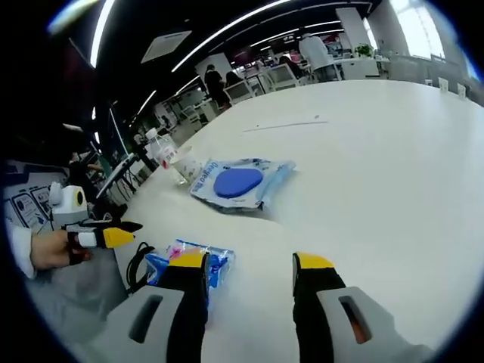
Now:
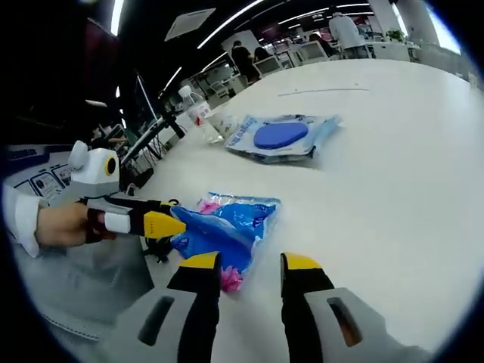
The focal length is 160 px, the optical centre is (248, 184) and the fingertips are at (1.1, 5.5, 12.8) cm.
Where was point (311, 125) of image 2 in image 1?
[266, 171]
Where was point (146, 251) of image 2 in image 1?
[128, 290]
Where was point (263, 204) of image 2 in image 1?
[218, 255]
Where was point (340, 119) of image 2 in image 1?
[294, 164]
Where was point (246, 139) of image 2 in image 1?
[207, 185]
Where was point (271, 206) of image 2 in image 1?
[224, 258]
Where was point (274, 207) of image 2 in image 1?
[226, 259]
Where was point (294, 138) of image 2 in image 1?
[249, 187]
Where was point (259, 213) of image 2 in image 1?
[216, 262]
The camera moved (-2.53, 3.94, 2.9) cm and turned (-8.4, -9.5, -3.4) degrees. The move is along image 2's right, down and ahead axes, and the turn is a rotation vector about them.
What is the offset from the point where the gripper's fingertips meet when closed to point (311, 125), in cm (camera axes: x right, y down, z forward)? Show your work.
Match in image 1: (266, 171)
Lens distortion: too large to triangulate
Depth by eye ≈ 24.0 cm
Right of the camera ≈ 10.6 cm
Down from the camera ≈ -9.9 cm
Offset = (right, down, depth) - fingertips = (10.6, -9.9, 24.0) - (1.1, 5.5, 12.8) = (9.5, -15.4, 11.2) cm
Would closing now pinch that exact spot? no
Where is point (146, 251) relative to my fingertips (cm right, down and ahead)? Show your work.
Match in image 1: (128, 290)
Lens distortion: too large to triangulate
Depth by eye ≈ 20.6 cm
Right of the camera ≈ -16.9 cm
Down from the camera ≈ 11.1 cm
Offset = (right, down, depth) - fingertips = (-16.9, 11.1, 20.6) - (1.1, 5.5, 12.8) = (-18.0, 5.6, 7.8) cm
Would closing now pinch that exact spot? no
